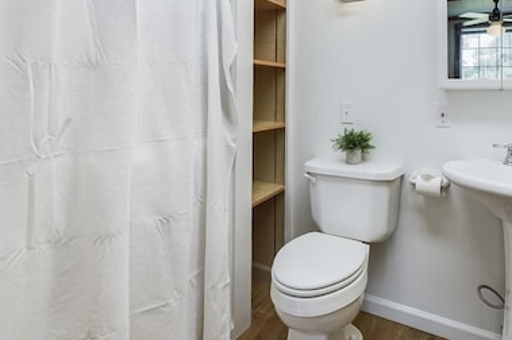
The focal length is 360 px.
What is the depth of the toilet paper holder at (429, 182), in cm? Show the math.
Endpoints: (408, 177), (447, 189)
True size ≈ 18.5 cm
Size in the image = √((447 - 408)² + (189 - 177)²) = 41 px
Distance = focal length · true size / size in the image = 360 · 18.5 / 41 = 162.4 cm
